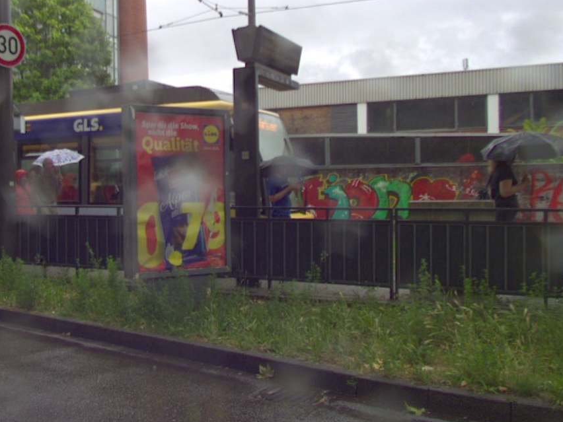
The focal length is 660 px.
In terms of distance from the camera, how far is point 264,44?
8.27 metres

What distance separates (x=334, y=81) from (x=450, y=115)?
3.93 meters

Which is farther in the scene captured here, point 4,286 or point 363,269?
point 4,286

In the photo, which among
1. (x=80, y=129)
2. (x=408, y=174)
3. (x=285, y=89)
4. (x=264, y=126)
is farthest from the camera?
(x=408, y=174)

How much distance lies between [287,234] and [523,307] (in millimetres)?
2480

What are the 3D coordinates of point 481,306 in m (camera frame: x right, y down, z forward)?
(1.97, 0.93, 7.28)

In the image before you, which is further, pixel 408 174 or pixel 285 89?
pixel 408 174

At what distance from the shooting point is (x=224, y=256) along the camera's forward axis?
763cm

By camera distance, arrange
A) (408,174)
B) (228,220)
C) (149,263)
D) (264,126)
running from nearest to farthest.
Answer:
(149,263), (228,220), (264,126), (408,174)

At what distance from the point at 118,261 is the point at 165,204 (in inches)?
37.2

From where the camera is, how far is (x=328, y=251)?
25.6 feet

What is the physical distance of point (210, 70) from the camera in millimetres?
7415

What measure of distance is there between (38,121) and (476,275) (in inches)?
338

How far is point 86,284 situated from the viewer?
24.2 feet

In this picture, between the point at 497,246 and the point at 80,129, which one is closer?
the point at 497,246

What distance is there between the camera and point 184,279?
6.66 m

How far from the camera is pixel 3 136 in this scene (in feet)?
41.3

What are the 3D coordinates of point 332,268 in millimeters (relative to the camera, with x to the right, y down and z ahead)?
(548, 629, 7740)

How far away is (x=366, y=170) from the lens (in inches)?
685

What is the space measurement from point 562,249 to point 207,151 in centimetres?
368

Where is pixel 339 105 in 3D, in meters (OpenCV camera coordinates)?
(1.96, -3.65, 24.09)

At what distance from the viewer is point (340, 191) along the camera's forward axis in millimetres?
17501

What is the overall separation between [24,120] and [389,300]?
728 cm
